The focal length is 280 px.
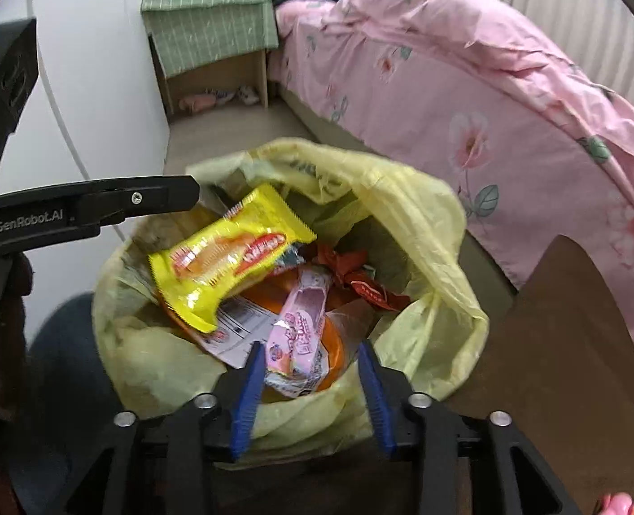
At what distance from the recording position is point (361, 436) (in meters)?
0.123

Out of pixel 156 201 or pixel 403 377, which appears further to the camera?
pixel 156 201

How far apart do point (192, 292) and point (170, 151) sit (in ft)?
4.252

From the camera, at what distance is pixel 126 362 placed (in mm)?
120

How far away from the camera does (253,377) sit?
9.0 cm

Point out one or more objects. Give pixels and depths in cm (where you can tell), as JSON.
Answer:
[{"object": "pink wrapper", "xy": [304, 319]}, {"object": "bag", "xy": [423, 229], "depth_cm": 15.1}]

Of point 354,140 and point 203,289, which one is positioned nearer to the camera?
point 203,289

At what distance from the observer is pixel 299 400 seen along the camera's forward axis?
11.3cm

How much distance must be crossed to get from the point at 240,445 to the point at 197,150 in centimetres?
133.6

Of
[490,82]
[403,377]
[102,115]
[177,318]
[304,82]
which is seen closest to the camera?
[403,377]

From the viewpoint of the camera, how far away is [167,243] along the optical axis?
204 mm

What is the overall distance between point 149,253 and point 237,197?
86 mm

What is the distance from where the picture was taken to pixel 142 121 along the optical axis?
2.576 feet

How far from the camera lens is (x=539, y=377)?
0.111 metres

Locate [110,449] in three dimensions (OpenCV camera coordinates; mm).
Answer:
(-54, 48, 43)

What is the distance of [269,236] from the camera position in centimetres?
20.6

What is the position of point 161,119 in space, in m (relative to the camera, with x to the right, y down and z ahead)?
(-0.752, -0.698, 1.081)

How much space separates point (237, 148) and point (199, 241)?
1.105 m
